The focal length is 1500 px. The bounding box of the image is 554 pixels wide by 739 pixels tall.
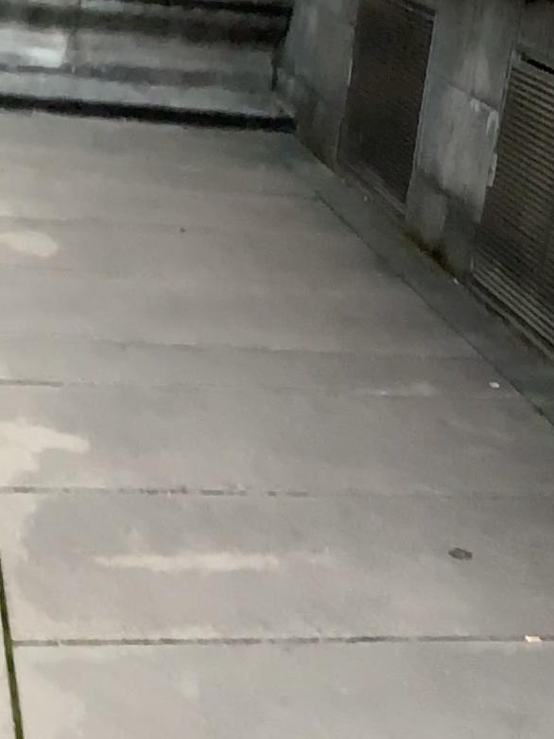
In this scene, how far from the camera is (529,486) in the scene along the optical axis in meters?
3.97

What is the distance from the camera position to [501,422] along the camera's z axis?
14.6ft

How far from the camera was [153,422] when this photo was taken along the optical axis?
4.08m

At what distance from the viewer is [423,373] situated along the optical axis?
15.9 ft

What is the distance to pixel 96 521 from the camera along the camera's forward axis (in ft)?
11.2

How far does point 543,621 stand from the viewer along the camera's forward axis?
3.20m

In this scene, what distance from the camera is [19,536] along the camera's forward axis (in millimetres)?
3310

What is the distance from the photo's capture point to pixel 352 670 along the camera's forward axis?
9.52 ft

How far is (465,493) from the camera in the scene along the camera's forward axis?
3.86 meters
